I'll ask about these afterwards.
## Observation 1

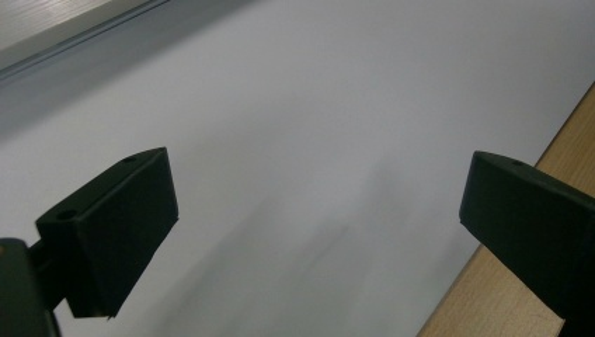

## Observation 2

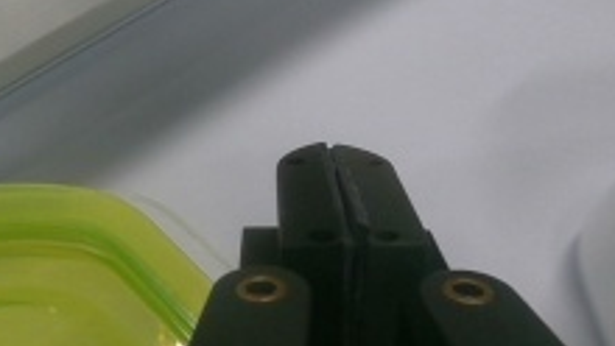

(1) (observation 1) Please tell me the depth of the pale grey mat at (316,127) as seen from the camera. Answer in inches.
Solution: Roughly 6.2 in.
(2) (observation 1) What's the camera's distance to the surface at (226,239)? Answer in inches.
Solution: Roughly 4.9 in.
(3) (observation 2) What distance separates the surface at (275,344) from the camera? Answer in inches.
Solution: Roughly 2.6 in.
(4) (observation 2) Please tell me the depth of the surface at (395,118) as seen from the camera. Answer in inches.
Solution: Roughly 7.3 in.
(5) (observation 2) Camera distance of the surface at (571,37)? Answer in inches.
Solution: Roughly 8.2 in.
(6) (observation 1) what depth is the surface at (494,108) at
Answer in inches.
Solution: Roughly 6.6 in.
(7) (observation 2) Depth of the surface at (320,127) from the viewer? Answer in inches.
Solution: Roughly 7.2 in.
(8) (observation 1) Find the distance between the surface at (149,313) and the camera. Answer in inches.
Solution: Roughly 4.3 in.
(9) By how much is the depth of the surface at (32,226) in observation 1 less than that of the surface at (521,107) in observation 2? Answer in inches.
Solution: 2.6 in.
